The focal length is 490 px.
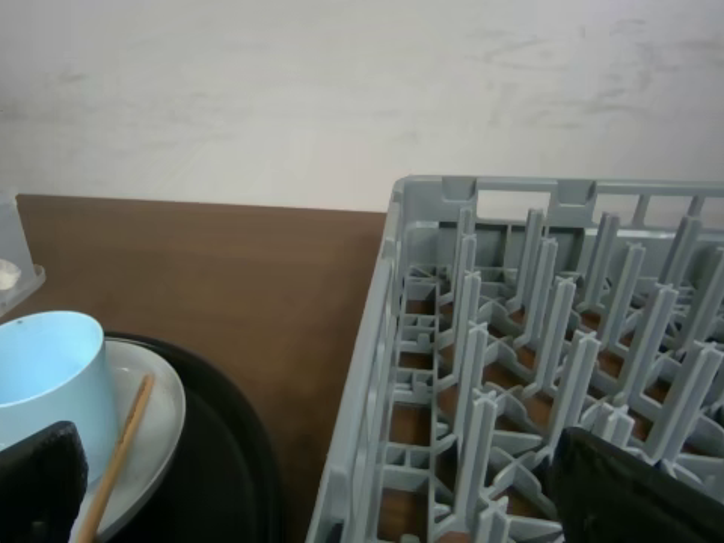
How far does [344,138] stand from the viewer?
1.950ft

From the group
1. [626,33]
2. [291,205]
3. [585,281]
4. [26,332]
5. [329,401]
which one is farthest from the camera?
[291,205]

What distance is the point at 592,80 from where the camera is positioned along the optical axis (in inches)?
20.58

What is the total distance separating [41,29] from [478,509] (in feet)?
2.38

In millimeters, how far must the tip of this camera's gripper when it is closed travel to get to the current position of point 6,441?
208

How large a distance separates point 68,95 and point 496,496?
693 millimetres

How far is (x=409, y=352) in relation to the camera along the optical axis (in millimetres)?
377

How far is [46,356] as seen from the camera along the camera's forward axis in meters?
0.27

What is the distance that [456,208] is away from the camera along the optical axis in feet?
1.46

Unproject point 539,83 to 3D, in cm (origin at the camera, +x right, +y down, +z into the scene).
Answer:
(18.5, -19.8, 53.2)

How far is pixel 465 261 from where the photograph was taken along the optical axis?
0.40m

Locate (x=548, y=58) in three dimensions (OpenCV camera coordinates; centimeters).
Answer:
(19.0, -21.9, 52.0)

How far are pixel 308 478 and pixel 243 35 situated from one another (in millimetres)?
493

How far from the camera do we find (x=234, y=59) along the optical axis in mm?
571

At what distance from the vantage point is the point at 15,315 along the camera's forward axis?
43.4cm

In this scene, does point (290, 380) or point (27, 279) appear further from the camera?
point (27, 279)

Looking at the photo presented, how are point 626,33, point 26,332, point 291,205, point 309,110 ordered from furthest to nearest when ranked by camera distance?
point 291,205
point 309,110
point 626,33
point 26,332

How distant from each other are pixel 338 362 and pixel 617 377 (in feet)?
0.64

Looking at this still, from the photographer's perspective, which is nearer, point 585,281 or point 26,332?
point 26,332

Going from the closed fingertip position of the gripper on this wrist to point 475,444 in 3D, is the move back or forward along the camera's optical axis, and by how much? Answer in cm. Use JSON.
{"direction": "forward", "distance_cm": 13.5}

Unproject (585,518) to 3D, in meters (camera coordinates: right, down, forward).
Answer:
(0.038, 0.042, 0.088)

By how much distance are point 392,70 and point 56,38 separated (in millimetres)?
438

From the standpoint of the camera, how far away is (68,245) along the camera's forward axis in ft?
1.85

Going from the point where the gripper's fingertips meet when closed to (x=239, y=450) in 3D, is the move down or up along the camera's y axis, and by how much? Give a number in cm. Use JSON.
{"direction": "down", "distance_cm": 7.4}

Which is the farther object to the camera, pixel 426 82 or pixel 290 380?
pixel 426 82

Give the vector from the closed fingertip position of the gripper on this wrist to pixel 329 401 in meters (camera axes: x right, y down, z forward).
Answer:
(-0.014, 0.057, 0.248)

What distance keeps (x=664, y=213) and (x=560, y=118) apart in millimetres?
149
